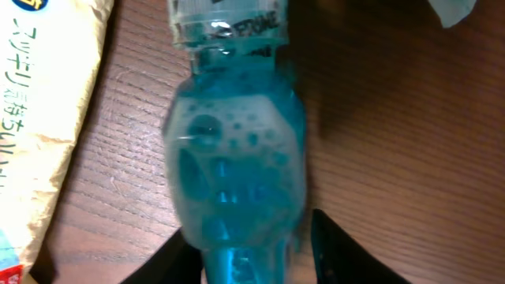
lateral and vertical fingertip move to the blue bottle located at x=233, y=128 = 3 millimeters left, 49 millimeters up
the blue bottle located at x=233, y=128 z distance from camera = 60 millimeters
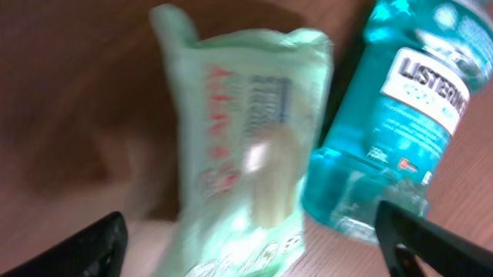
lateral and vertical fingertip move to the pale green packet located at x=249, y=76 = 2 millimeters right, 53 millimeters up
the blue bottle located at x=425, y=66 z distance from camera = 120 millimeters
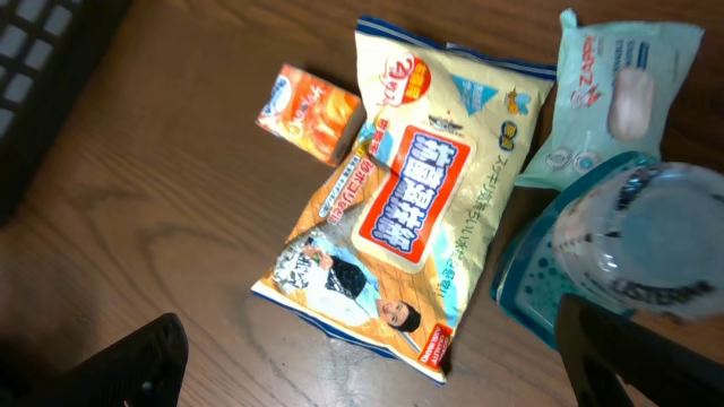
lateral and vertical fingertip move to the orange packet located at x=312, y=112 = 35 millimeters left, 19 millimeters up
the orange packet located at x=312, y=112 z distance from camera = 268 millimeters
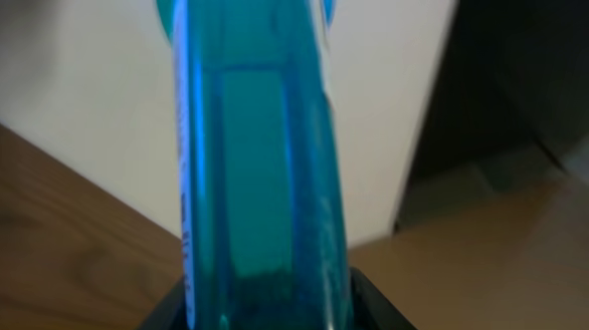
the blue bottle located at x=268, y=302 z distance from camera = 61 millimeters
